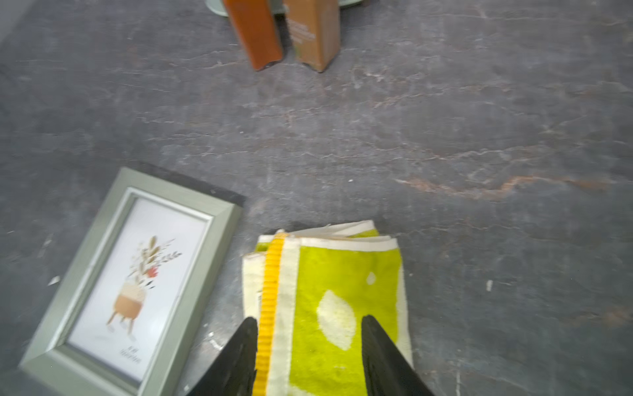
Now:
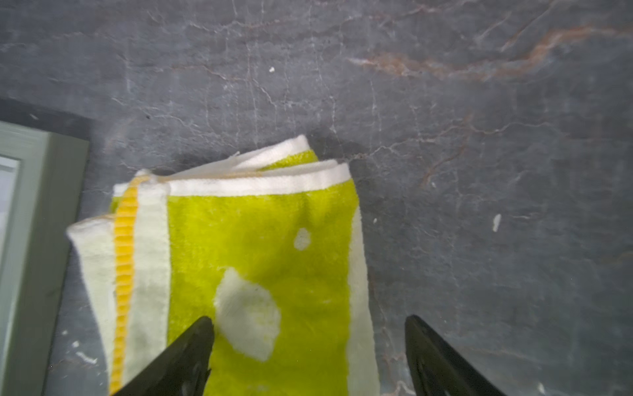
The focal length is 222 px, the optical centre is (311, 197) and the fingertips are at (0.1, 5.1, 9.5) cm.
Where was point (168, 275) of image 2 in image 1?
[294, 289]
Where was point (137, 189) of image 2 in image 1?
[284, 239]
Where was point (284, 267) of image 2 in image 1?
[360, 293]
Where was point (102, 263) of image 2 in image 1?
[254, 279]
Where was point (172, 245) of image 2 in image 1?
[298, 273]
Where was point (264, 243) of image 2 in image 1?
[350, 277]
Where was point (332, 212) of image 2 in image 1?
[389, 264]
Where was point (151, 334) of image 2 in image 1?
[285, 321]
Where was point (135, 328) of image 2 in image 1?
[279, 316]
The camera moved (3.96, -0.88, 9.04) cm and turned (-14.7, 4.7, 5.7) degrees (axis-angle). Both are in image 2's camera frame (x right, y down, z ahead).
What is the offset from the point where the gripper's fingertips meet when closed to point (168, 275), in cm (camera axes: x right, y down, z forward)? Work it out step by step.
Match in image 1: (294, 289)
Lens distortion: small
Without the rotation = (294, 289) rotated by (14.7, -4.7, -5.7) degrees = (283, 230)
Shift in x = 283 − 168 = 115 px
Pixels from centre = 283 − 311 = -28 px
Depth = (focal length × move right − pixels from centre × move ahead) ÷ shift = (222 × 3.96 − (-28) × 9.04) ÷ 115 = (879.12 − (-253.12)) ÷ 115 = 1132.24 ÷ 115 = 9.8 cm
Right of the camera ≈ -6.3 cm
Down from the camera ≈ 3.2 cm
Offset = (right, down, depth) − fingertips = (-6.3, 3.2, 9.8) − (0.1, 5.1, 9.5) = (-6.4, -1.9, 0.3) cm
Between the fingers? no
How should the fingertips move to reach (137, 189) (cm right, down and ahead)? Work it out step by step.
Match in image 1: (284, 239)
Lens distortion: small
Without the rotation = (284, 239) rotated by (14.7, -4.7, -5.7) degrees = (267, 185)
Shift in x = 267 − 137 = 130 px
Pixels from centre = 267 − 311 = -44 px
Depth = (focal length × move right − pixels from centre × move ahead) ÷ shift = (222 × 3.96 − (-44) × 9.04) ÷ 130 = (879.12 − (-397.76)) ÷ 130 = 1276.88 ÷ 130 = 9.8 cm
Right of the camera = (x − centre x) × depth ÷ focal length = (137 − 311) × 9.8 ÷ 222 = -7.7 cm
Down from the camera = (y − centre y) × depth ÷ focal length = (189 − 197) × 9.8 ÷ 222 = -0.4 cm
Offset = (right, down, depth) − fingertips = (-7.7, -0.4, 9.8) − (0.1, 5.1, 9.5) = (-7.8, -5.5, 0.3) cm
Between the fingers? no
